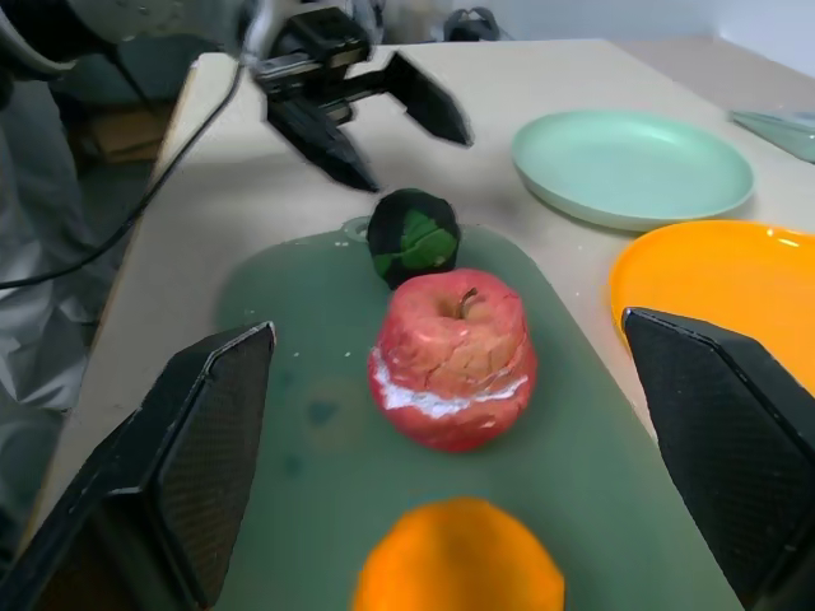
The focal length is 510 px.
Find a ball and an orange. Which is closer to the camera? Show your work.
Ball: pixel (411, 233), depth ≈ 27.7 cm
Orange: pixel (457, 559), depth ≈ 15.1 cm
Comparison: 15.1 < 27.7
Closer: orange
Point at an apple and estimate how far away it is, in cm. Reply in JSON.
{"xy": [452, 357], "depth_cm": 20.1}
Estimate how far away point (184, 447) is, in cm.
6.1
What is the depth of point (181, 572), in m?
0.06
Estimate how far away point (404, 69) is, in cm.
30.6
